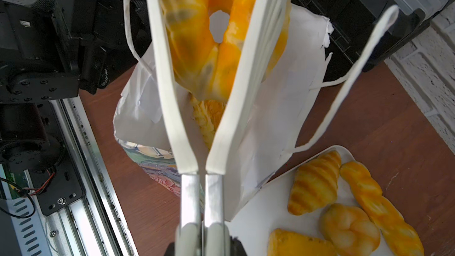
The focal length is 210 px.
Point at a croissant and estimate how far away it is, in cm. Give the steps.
Location: (314, 190)
Edges: (310, 212), (317, 157)
Apparent span = √((317 - 310)² + (212 - 157)²) = 55 px
Physical span ≈ 9.9 cm
Distance from the camera = focal length × physical span / apparent span = 210 × 9.9 / 55 = 37.8 cm
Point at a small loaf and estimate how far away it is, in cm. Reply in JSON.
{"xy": [303, 254], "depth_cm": 34.8}
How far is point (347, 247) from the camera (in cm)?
37.0
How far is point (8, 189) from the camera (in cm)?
36.1
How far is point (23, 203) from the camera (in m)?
0.361
